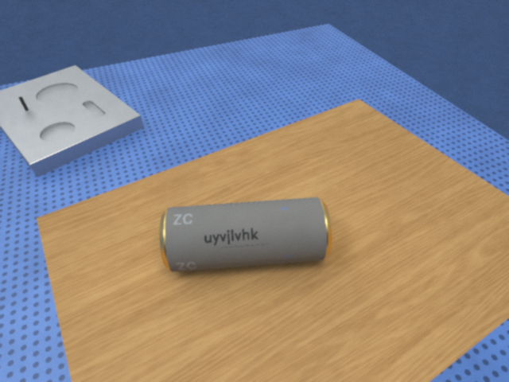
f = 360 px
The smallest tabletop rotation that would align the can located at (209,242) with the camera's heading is 86°.
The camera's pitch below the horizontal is 45°.
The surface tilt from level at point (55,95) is 0°.
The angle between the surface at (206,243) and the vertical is 40°.
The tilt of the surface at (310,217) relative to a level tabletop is 19°.
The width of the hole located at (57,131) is 4 cm.
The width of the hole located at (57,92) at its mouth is 5 cm.
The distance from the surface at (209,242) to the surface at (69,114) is 30 cm.
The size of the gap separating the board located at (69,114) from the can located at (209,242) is 17 cm.
